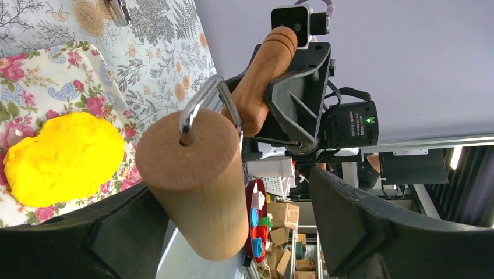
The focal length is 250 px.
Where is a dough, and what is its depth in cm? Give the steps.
Pixel: (62, 162)
Edges: (6, 177), (124, 141)
Apparent size = √((124 - 6)² + (177 - 141)²) = 123 px
Physical size ≈ 13.6 cm
Depth = focal length × physical size / apparent size = 250 × 13.6 / 123 = 27.6 cm
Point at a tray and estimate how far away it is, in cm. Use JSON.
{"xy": [57, 81], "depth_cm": 27.7}
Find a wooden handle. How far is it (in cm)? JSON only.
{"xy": [271, 61], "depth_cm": 19.1}
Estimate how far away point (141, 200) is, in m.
0.093
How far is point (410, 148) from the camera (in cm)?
82.0
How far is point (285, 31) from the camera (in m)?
0.212
